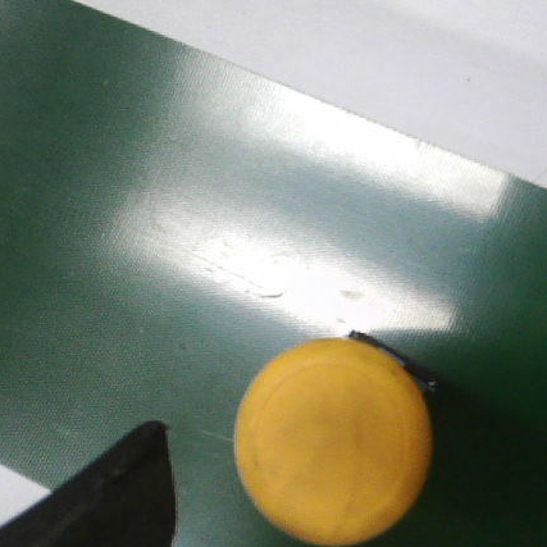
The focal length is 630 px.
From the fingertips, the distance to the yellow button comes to 1.1 centimeters.
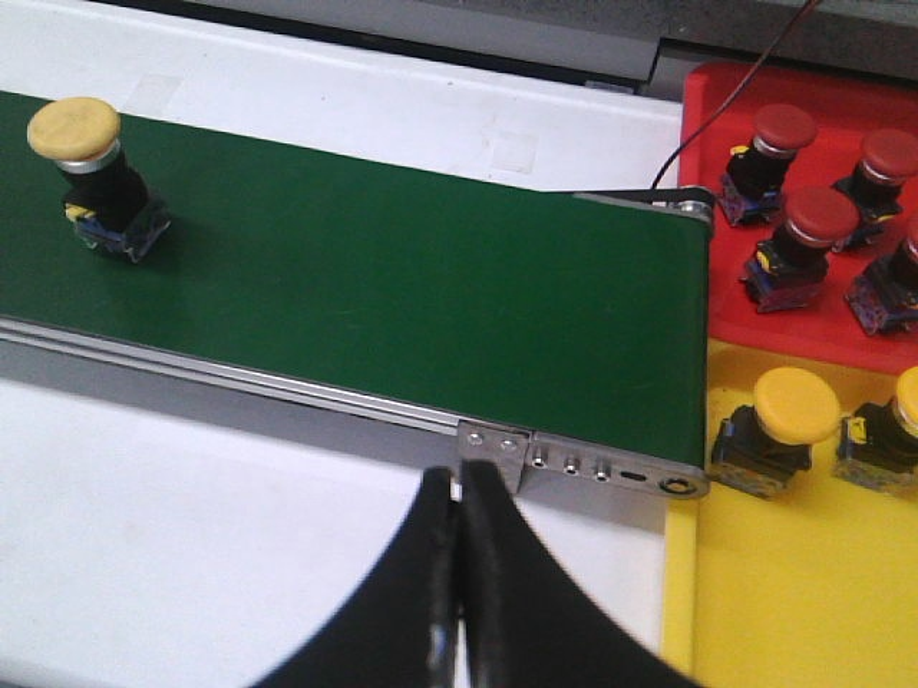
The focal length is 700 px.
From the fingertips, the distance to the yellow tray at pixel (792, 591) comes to 29.6 centimeters.
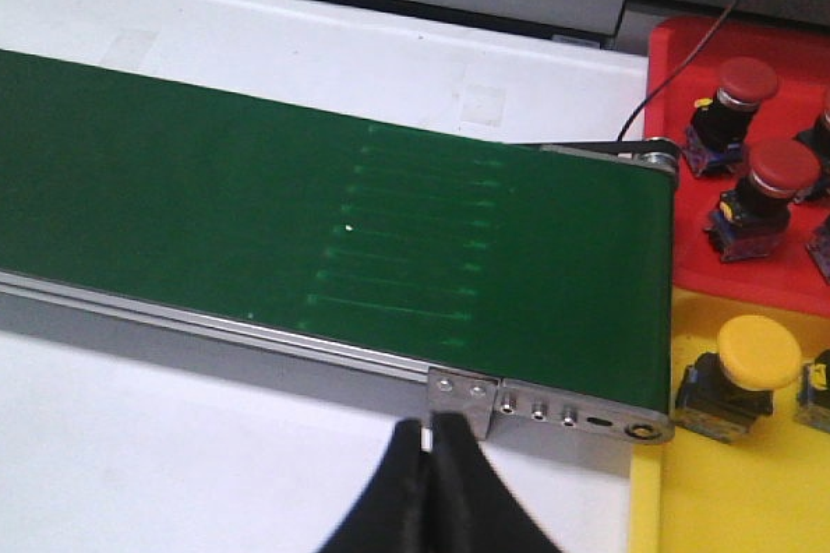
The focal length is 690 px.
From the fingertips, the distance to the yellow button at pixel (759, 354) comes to 24.9 centimeters.
